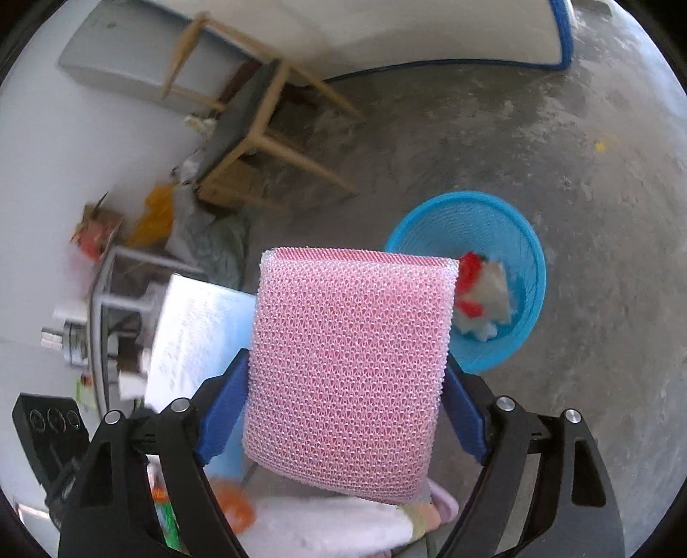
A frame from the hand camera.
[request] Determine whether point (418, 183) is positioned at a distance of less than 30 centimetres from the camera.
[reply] No.
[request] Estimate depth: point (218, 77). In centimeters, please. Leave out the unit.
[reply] 107.8
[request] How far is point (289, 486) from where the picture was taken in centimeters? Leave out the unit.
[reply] 74.3
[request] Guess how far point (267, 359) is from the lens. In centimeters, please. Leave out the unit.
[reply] 9.9
